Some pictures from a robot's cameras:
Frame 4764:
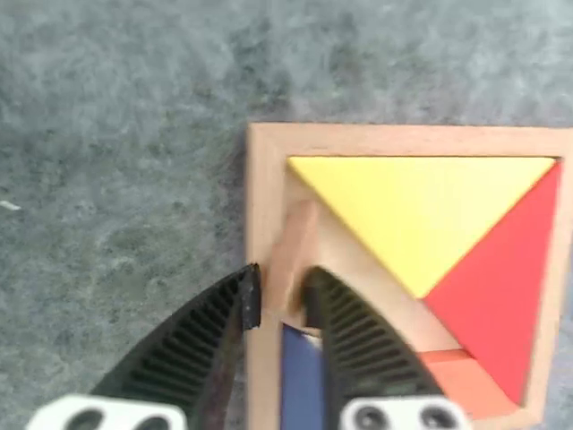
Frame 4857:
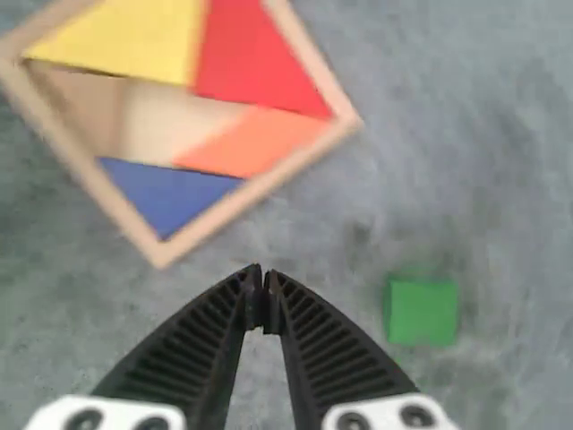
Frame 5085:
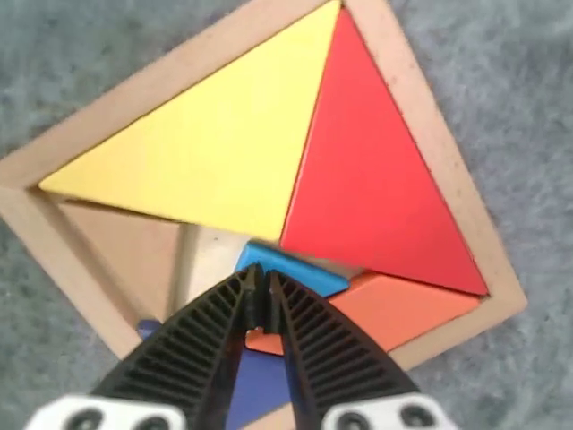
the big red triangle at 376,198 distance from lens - 4.8 inches
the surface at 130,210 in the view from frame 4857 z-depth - 7.6 inches
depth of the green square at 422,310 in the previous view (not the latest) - 8.4 inches
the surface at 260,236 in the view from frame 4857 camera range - 8.2 inches
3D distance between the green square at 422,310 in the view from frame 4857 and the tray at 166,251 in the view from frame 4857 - 5.3 inches
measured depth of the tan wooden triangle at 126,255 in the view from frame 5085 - 4.9 inches
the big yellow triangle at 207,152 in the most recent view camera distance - 4.6 inches
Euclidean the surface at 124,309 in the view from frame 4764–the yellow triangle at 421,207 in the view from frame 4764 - 4.0 inches
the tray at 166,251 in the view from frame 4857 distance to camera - 7.8 inches
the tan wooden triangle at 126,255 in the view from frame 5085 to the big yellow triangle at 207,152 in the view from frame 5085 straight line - 1.6 inches
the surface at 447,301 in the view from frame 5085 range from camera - 5.2 inches
